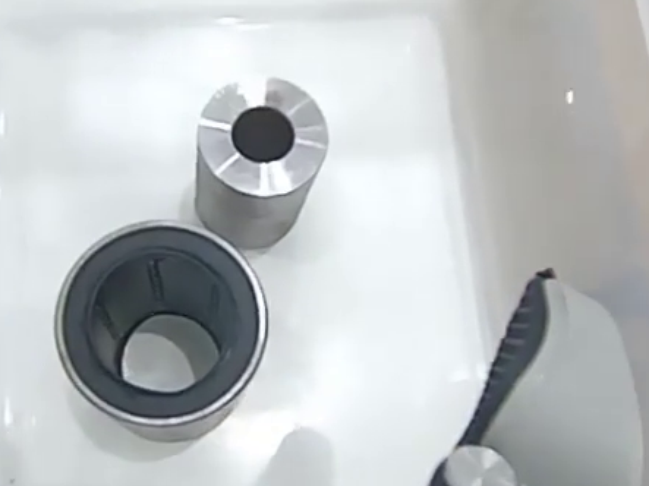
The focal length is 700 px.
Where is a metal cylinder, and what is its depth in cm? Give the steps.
Pixel: (264, 136)
Opposite edges: (198, 133), (311, 187)
Size in the image = sqrt((311 - 198)^2 + (187 - 133)^2) = 125 px
Actual size ≈ 3.6 cm
Depth = focal length * actual size / size in the image = 700 * 3.6 / 125 = 20.2 cm
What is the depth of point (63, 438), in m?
0.229
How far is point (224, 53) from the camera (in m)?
0.261
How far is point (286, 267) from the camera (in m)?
0.245
